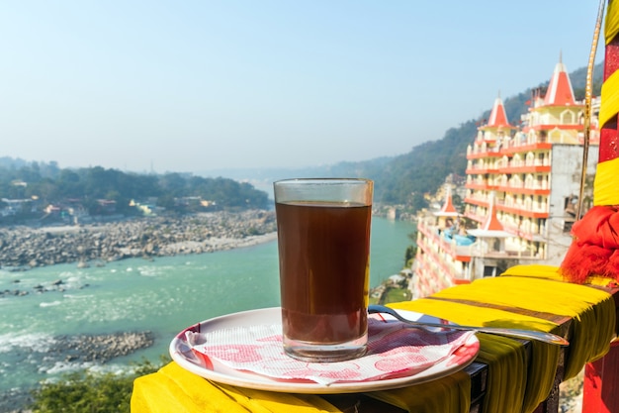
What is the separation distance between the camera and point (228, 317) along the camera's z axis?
0.46m

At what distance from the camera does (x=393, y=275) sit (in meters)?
19.5

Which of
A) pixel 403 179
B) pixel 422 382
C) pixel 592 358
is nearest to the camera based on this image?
pixel 422 382

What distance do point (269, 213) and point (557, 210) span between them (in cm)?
2796

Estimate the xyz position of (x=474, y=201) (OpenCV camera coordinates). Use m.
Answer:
(4.84, -0.15, 15.41)

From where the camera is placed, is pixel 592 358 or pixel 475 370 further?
pixel 592 358

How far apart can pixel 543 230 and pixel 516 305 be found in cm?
1115

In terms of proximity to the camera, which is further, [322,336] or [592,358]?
[592,358]

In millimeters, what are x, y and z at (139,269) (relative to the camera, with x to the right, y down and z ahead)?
(-7132, 2661, 22031)

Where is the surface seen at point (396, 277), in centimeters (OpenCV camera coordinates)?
(301, 248, 1825)

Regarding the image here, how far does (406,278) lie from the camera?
18.2 m

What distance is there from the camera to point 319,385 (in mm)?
295

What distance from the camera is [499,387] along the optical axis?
1.34 ft

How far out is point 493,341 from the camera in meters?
0.44

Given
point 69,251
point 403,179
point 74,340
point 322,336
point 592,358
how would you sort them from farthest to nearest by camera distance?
point 403,179 → point 69,251 → point 74,340 → point 592,358 → point 322,336

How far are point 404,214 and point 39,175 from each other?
24737 mm

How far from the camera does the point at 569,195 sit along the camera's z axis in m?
10.1

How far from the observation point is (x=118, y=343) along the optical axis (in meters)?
13.7

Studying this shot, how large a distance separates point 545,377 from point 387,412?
0.79 ft

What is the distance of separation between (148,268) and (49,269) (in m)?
4.17

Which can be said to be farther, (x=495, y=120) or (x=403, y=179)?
(x=403, y=179)

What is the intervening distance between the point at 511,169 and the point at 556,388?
1304 centimetres

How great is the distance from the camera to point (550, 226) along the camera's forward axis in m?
10.5
